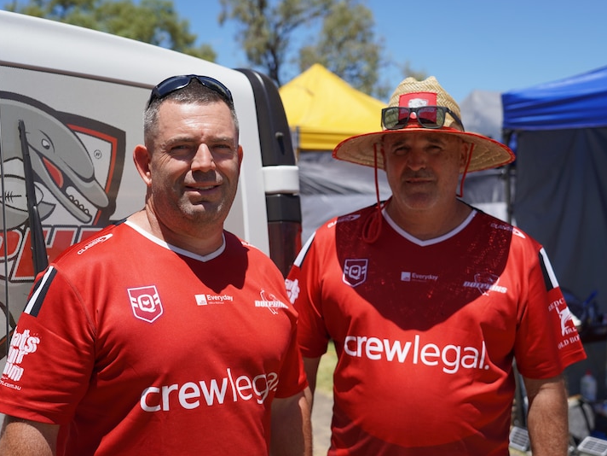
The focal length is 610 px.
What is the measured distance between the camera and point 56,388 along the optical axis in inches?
54.3

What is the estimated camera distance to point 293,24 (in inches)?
1047

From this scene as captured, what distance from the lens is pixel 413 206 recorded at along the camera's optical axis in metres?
2.06

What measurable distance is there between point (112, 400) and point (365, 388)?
0.85 m

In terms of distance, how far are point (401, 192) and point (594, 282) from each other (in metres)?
4.47

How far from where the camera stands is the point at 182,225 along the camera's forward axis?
1.62 m

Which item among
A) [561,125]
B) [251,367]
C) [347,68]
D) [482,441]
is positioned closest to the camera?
[251,367]

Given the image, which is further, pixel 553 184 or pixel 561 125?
pixel 553 184

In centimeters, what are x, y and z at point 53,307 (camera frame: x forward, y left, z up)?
(140, 57, -18)

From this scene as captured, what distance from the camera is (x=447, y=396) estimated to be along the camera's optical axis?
6.29 feet

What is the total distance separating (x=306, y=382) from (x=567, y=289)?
4588 mm

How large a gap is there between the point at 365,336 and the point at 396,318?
0.40ft

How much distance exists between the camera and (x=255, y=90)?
2504 mm

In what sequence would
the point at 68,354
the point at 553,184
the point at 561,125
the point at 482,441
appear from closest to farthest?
the point at 68,354 → the point at 482,441 → the point at 561,125 → the point at 553,184

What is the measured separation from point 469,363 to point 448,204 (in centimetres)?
55

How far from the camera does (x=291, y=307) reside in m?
1.86

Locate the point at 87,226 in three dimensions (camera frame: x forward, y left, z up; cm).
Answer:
(196, 69, 0)

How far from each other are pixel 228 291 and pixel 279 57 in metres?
26.3

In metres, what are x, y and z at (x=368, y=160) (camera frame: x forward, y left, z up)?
(2.66, -0.29, 0.29)

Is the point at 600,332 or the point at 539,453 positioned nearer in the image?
the point at 539,453

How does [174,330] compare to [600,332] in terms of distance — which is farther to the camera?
[600,332]

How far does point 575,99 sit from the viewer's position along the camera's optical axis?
15.3 ft

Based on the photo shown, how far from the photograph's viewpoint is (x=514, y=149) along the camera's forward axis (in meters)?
5.97
